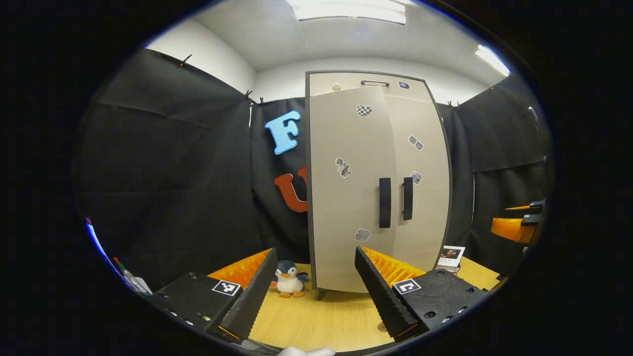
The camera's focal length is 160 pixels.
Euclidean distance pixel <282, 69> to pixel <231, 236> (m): 1.987
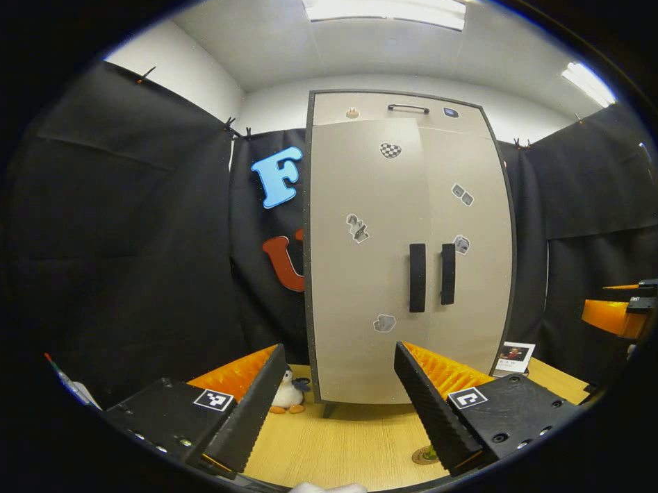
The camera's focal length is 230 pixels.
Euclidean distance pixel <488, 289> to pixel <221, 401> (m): 0.609
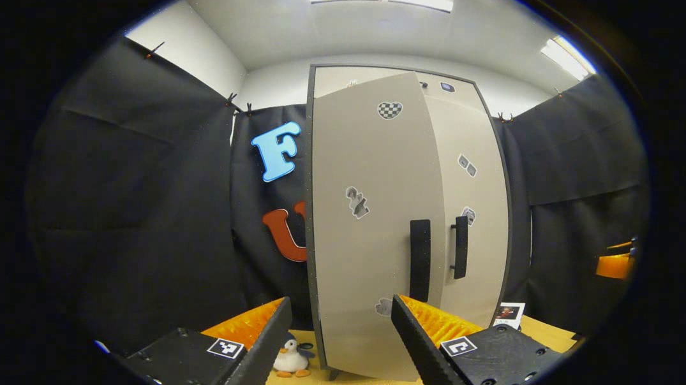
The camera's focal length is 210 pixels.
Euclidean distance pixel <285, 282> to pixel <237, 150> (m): 0.917
